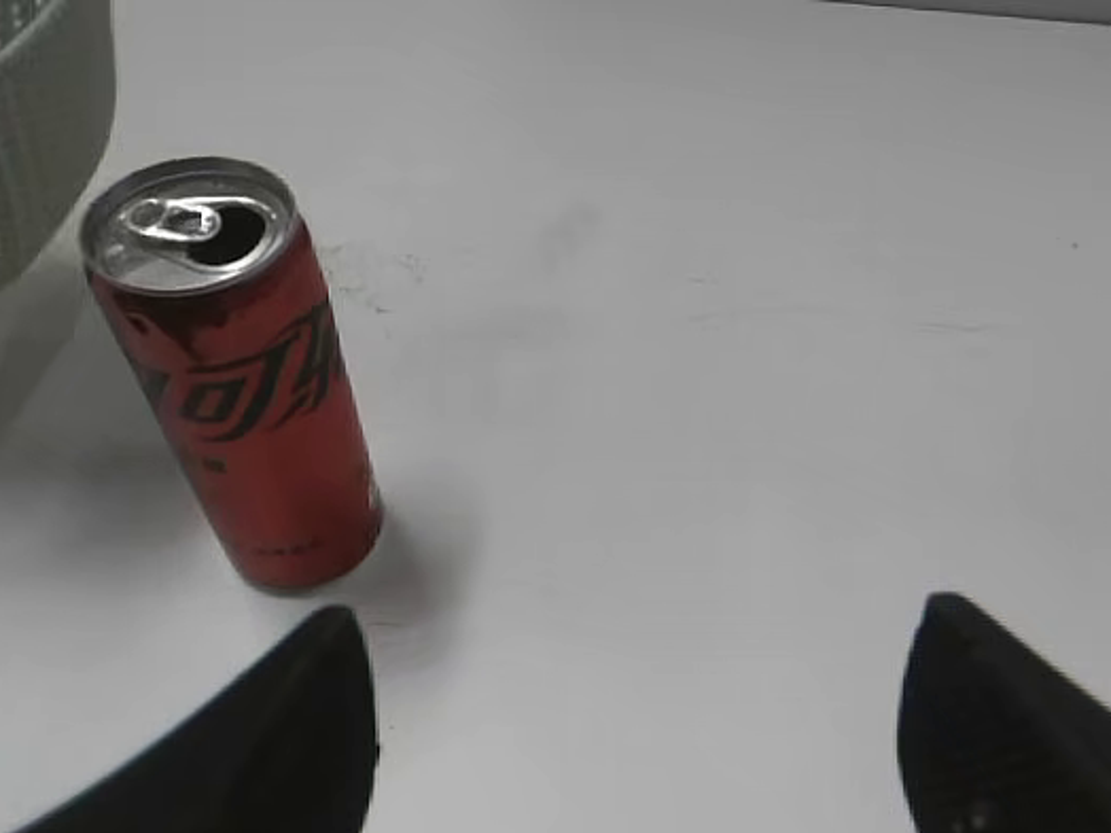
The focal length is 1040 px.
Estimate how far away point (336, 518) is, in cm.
34.2
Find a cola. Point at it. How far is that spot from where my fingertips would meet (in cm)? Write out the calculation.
Where the fingertips would meet: pixel (645, 688), depth: about 12.1 cm
Cola: pixel (238, 382), depth: about 28.0 cm
Ahead = object depth - fingertip depth = 28.0 - 12.1 = 15.9 cm
Right of the fingertips: about -11.1 cm
Down from the fingertips: about -4.9 cm
Distance = sqrt(ahead^2 + right^2 + down^2) = sqrt(15.9^2 + (-11.1)^2 + (-4.9)^2) = 20.0 cm
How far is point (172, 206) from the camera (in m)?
0.272
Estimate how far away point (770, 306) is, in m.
0.460
